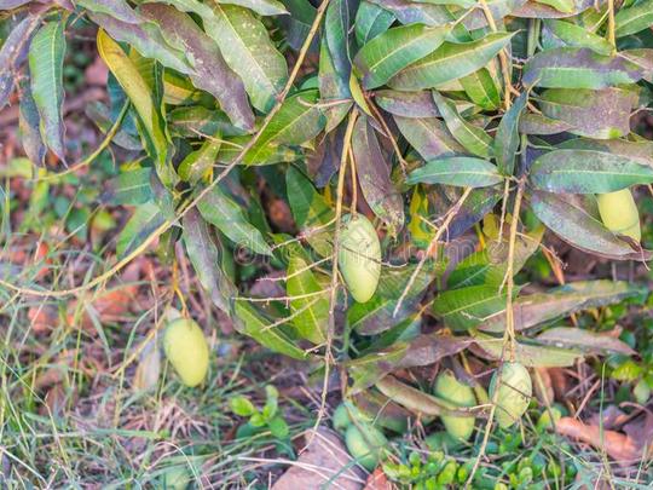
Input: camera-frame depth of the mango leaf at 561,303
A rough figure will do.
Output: approx. 1.6 m
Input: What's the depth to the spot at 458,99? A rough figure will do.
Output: approx. 1.4 m
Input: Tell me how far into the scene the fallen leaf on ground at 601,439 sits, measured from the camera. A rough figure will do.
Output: approx. 1.5 m
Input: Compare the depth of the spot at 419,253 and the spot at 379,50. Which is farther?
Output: the spot at 419,253
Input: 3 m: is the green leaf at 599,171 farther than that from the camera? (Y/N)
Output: N
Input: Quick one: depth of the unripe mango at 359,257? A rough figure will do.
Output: approx. 1.4 m
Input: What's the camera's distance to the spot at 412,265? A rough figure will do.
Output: approx. 1.6 m
